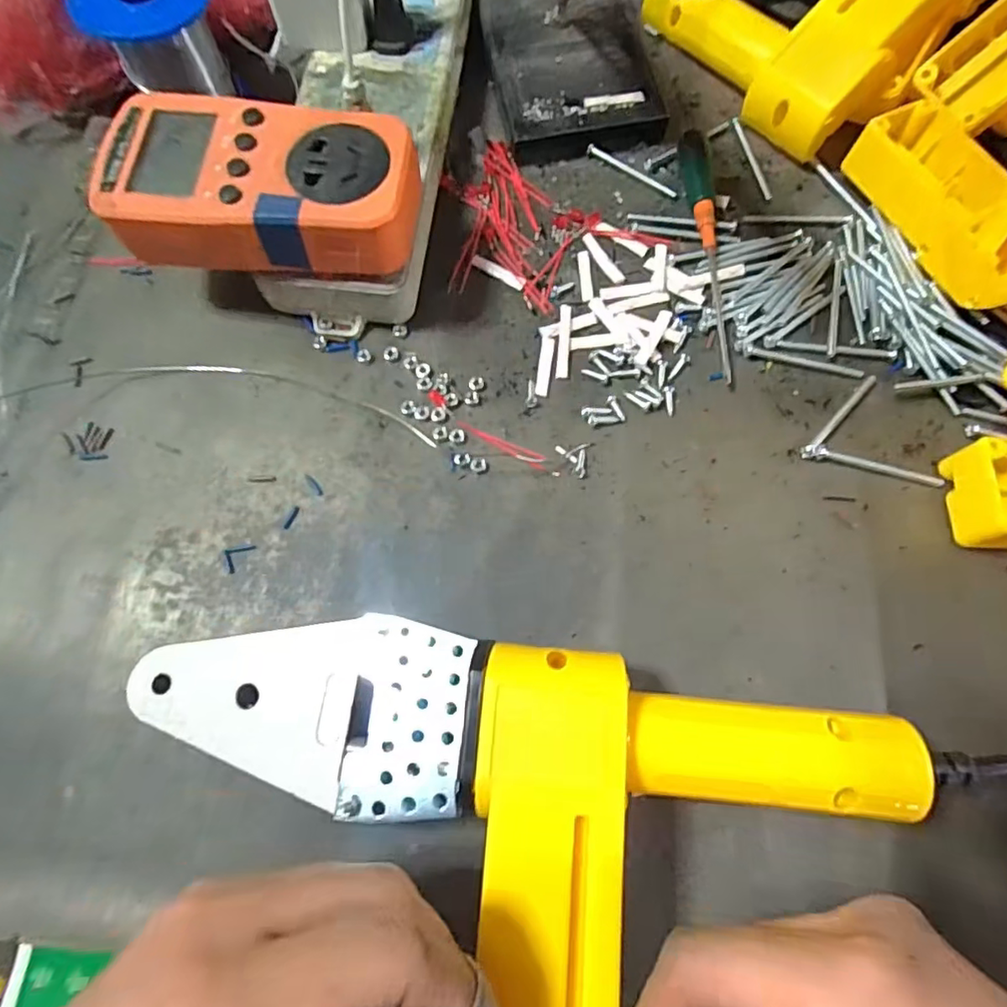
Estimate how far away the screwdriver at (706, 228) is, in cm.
29.4
